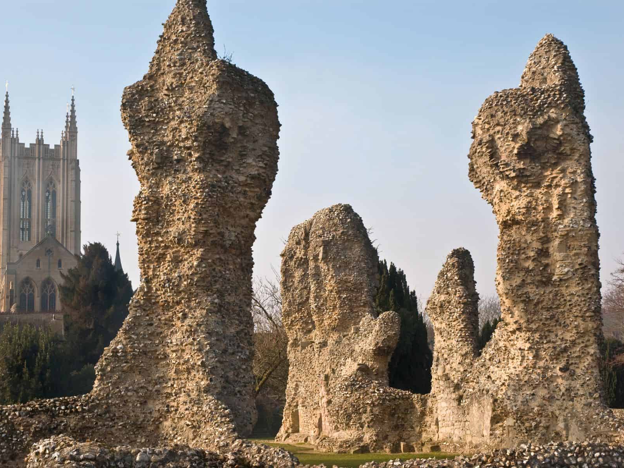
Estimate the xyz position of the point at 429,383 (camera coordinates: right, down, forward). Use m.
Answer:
(3.90, 4.97, 28.09)

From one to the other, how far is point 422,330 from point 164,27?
59.9ft

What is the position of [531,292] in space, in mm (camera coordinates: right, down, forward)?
(3618, 960, 13955)

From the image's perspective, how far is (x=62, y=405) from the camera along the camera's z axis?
11.4m

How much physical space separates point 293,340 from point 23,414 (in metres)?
14.9

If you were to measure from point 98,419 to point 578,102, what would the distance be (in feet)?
29.9

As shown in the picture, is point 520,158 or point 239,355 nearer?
point 239,355

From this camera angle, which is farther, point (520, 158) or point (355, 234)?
point (355, 234)

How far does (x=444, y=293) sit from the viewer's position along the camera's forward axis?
64.2 feet

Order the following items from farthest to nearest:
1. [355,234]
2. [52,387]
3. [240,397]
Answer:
[52,387], [355,234], [240,397]

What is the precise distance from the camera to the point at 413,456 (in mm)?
17378

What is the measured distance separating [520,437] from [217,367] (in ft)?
18.6

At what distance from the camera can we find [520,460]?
8.90m

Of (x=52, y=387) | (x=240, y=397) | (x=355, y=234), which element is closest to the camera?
(x=240, y=397)

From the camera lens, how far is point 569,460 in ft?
29.8

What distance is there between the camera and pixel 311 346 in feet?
82.5

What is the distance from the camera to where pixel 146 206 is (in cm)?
1221

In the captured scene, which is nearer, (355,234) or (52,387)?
(355,234)

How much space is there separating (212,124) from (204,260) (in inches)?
75.9

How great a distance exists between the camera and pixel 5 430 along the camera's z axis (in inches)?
445

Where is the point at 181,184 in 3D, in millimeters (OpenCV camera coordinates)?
(-1874, -707, 12059)

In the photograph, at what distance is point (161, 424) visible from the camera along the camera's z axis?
11408mm

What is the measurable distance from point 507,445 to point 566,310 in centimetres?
251
